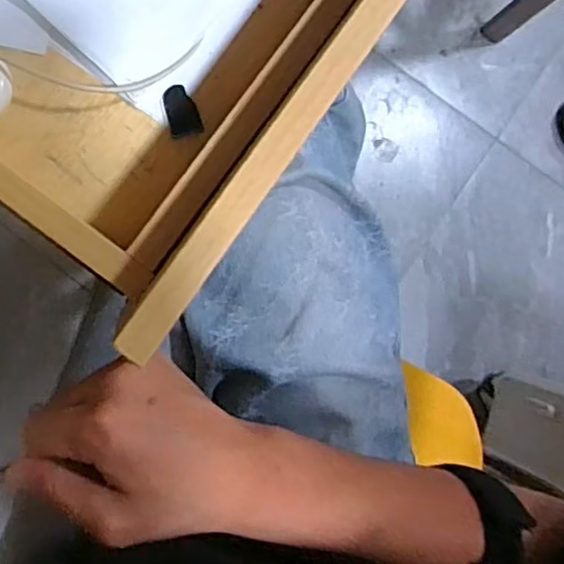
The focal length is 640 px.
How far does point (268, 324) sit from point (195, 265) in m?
0.171

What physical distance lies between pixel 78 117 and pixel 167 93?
60mm

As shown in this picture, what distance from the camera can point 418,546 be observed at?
0.354 m

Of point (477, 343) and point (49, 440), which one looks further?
point (477, 343)

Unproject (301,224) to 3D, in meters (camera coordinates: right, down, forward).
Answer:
(0.010, -0.041, 0.443)

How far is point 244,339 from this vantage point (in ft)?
1.472

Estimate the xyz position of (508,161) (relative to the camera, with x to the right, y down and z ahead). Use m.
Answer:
(0.346, -0.201, 1.097)

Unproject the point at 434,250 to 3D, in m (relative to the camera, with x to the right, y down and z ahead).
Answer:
(0.227, -0.060, 1.085)

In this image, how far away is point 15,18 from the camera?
1.195 ft

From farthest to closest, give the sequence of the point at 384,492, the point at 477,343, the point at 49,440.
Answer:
the point at 477,343 → the point at 384,492 → the point at 49,440

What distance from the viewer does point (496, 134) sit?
1.090 meters

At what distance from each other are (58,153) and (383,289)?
0.251 meters

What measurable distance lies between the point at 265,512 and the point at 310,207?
0.198 meters

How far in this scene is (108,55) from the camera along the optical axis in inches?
14.89

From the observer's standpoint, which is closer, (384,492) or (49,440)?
(49,440)

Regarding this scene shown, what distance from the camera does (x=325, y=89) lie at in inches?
11.50

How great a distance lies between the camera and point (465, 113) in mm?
1082

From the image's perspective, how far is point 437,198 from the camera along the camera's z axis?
3.552 ft

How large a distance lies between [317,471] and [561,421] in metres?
0.604

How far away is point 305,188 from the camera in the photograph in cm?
44.3

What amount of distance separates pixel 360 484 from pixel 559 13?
1.008 m

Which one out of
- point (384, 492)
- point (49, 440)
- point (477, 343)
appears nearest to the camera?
point (49, 440)
